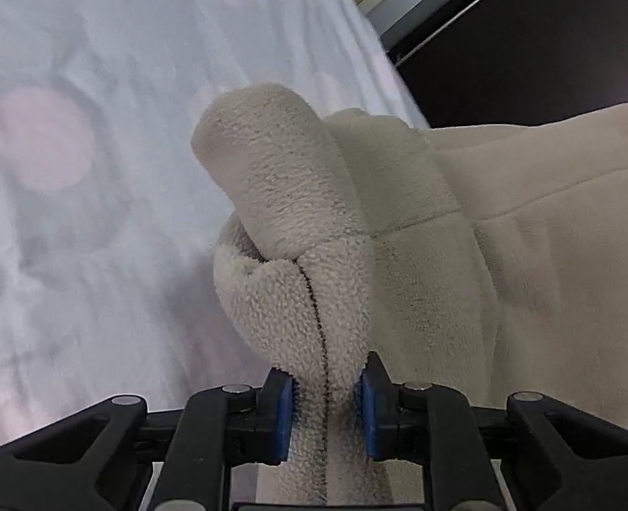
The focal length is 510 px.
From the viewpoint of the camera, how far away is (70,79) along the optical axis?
0.901 feet

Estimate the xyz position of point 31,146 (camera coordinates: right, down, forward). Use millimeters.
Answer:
(-157, -60, 243)

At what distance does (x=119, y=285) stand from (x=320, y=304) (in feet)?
0.517

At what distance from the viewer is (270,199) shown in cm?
13.3

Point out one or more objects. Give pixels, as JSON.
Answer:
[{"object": "fleece garment", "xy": [564, 227]}]

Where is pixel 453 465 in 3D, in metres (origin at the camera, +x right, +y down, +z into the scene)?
(0.022, 0.033, 0.072)

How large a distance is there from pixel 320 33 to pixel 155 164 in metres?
0.302

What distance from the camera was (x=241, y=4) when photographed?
0.435m

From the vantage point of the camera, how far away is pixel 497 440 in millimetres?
91

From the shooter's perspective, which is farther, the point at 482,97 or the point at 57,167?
the point at 482,97

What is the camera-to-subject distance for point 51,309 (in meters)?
0.217

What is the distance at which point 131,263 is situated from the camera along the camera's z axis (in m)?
0.257

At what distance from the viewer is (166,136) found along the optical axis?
0.311 meters

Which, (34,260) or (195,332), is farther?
(195,332)

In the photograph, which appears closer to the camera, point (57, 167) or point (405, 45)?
point (57, 167)

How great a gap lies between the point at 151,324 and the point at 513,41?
1.430 metres

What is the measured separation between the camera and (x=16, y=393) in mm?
191
